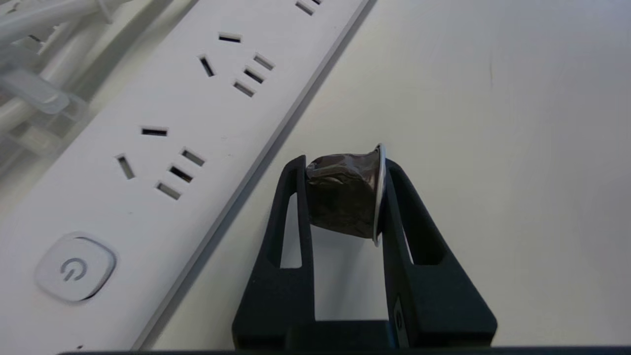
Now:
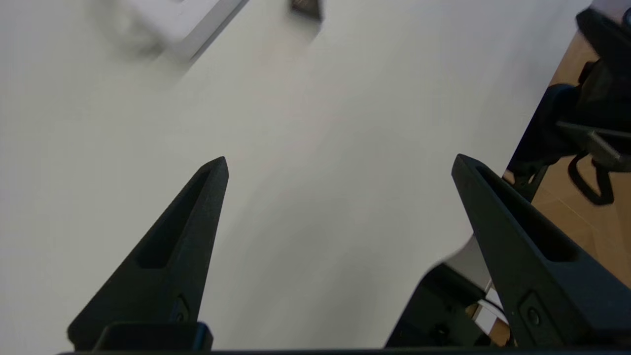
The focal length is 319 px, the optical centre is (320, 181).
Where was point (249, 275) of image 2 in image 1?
out of view
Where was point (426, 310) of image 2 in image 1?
out of view
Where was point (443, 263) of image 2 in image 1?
out of view
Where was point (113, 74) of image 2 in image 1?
out of view
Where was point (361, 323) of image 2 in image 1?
out of view
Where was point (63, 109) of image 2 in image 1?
out of view
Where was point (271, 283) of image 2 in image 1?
out of view
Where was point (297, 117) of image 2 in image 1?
out of view
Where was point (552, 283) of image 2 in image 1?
on the gripper
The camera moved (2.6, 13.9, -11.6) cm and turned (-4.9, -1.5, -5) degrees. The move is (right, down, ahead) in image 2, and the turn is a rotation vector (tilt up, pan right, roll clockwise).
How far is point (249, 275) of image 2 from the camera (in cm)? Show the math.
Match in image 1: out of view, so can't triangulate
Depth ≈ 23.1 cm
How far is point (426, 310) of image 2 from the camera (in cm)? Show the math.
Match in image 1: out of view, so can't triangulate
Depth ≈ 26.1 cm
